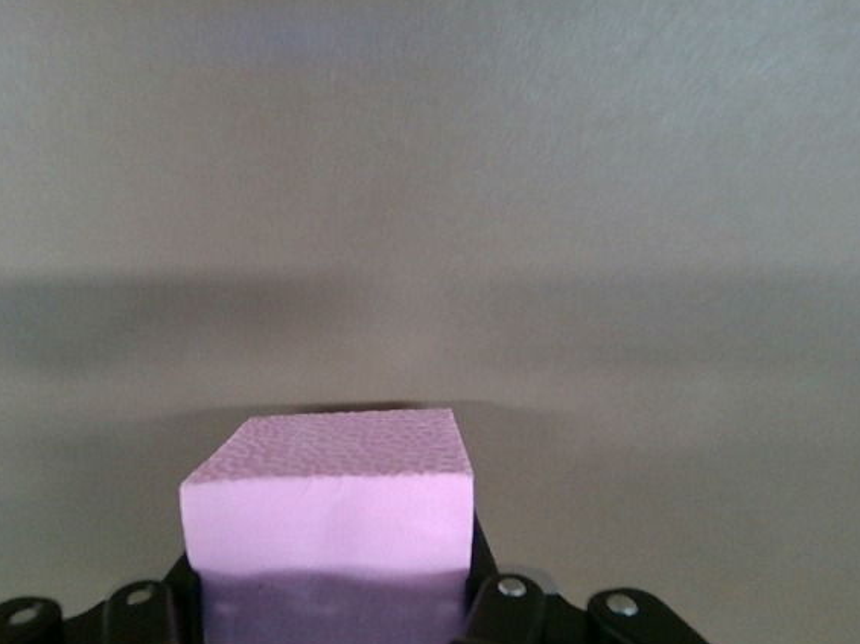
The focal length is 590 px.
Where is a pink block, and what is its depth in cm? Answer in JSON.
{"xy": [328, 521], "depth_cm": 12.0}
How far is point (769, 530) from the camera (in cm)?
19.8
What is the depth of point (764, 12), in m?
0.161
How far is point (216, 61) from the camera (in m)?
0.170
